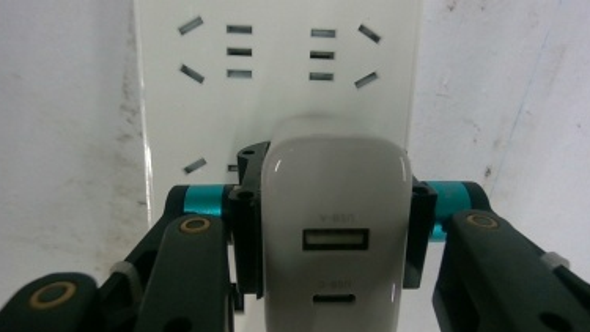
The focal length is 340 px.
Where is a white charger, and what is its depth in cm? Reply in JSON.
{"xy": [332, 260], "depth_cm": 8.3}
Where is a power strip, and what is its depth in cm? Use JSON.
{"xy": [272, 71], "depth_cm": 10.5}
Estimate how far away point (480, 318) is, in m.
0.062
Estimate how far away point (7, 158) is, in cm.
13.4
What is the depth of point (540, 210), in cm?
15.3
